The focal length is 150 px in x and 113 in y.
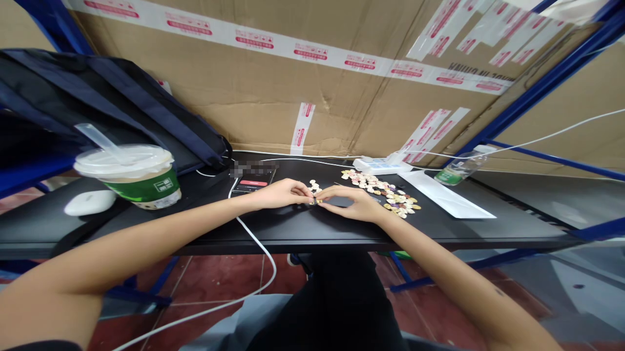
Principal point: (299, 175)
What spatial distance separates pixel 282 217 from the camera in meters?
0.317

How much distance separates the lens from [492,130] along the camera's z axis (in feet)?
1.779

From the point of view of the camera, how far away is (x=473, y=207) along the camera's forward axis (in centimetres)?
40.5

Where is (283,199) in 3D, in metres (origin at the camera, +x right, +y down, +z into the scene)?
(-0.027, 0.055, 0.261)

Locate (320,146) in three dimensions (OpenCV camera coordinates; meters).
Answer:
(0.077, -0.134, 0.563)

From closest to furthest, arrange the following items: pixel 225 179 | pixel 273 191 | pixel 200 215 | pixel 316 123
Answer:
pixel 200 215, pixel 273 191, pixel 225 179, pixel 316 123

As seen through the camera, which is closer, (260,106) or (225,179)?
(225,179)

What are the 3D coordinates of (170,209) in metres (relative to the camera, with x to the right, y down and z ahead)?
(-0.254, 0.092, 0.305)

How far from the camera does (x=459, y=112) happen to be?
50.2 cm

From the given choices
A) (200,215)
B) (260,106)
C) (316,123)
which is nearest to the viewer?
(200,215)

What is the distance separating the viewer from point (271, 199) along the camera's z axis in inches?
9.89

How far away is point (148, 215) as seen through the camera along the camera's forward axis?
0.282 meters

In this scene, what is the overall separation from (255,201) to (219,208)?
5.0 cm

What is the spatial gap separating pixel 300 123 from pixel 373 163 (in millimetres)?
298

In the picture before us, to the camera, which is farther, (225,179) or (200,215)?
(225,179)

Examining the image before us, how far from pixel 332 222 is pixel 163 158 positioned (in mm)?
329

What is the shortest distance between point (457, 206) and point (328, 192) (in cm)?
37.5

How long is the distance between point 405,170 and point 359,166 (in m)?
0.175

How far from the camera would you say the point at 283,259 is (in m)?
0.954

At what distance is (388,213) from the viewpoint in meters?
0.279

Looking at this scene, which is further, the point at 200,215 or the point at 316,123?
the point at 316,123

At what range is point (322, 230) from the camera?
1.017ft

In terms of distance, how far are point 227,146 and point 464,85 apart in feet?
2.363
